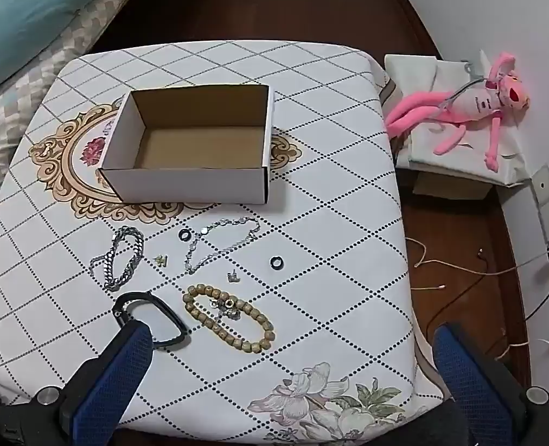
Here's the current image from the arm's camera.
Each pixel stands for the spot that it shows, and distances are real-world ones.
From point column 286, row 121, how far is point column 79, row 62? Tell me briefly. roughly 421mm
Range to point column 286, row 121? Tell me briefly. Depth: 417mm.
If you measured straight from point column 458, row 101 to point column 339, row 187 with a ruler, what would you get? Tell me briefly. Close to 582mm.
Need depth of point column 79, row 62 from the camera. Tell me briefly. Close to 491mm.
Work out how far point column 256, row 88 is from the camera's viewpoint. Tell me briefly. I'd estimate 357mm.
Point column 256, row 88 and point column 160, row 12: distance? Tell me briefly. ~1356mm
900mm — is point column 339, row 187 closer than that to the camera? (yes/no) Yes
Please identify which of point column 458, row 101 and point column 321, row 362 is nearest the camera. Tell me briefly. Point column 321, row 362, it seems.
